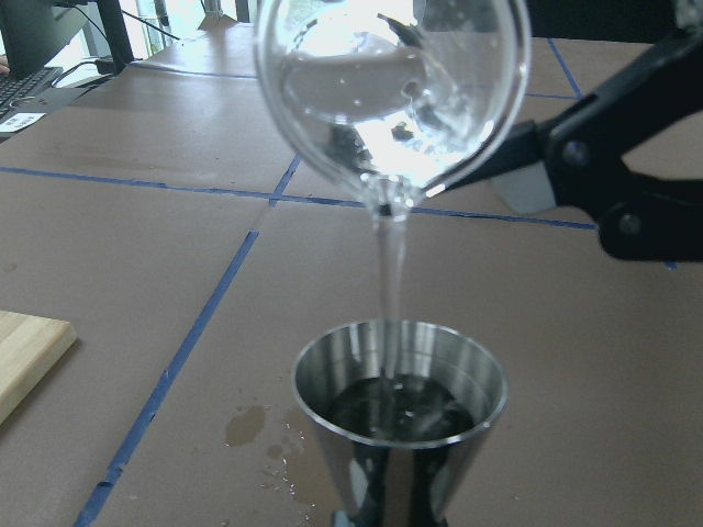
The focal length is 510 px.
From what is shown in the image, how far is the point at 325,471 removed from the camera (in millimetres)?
310

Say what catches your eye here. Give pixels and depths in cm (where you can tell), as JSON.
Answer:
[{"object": "clear glass cup", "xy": [391, 100]}, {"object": "steel jigger", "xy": [400, 405], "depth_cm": 16.5}]

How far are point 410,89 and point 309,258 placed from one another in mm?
361

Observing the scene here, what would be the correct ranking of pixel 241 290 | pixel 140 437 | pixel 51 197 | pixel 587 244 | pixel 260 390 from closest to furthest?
pixel 140 437
pixel 260 390
pixel 241 290
pixel 587 244
pixel 51 197

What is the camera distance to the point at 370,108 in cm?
13.2

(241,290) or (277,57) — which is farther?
(241,290)

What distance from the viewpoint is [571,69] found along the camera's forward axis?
0.959 m

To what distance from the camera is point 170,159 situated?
0.645 metres

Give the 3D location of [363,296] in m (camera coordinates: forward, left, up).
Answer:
(0.438, -0.009, -0.026)

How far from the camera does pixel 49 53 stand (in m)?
0.867

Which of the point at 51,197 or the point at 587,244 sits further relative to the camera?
the point at 51,197

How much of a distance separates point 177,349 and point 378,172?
12.00 inches

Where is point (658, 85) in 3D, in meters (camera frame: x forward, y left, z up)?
(0.106, -0.064, 0.038)

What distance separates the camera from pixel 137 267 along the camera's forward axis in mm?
469

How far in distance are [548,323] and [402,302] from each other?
119mm

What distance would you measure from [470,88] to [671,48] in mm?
41

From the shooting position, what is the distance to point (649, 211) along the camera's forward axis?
11.8 centimetres

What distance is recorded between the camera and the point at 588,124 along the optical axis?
11.4 centimetres
